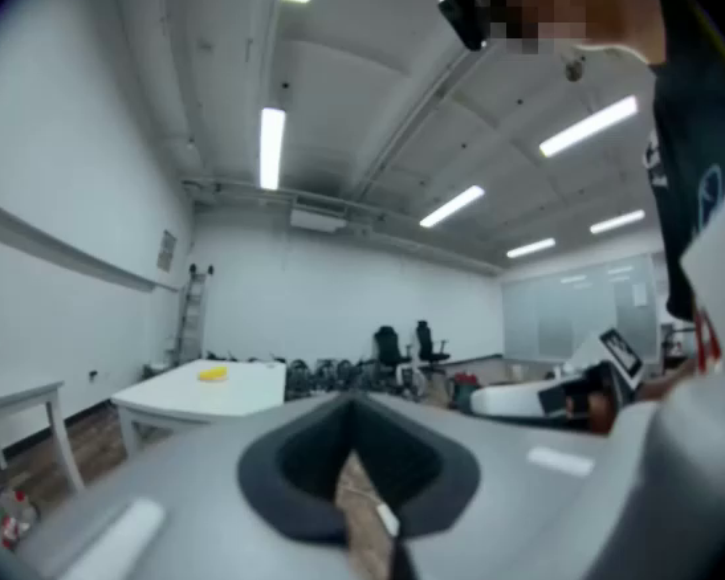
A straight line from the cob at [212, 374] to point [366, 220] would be 12 feet long.
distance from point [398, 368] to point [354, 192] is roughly 10 feet
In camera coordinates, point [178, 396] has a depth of 2 feet.
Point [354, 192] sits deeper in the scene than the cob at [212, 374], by 9 feet.
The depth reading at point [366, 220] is 12 feet.
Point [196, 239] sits 10 feet from the camera.
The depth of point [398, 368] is 10 feet.
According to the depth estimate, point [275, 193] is 10 feet from the camera.
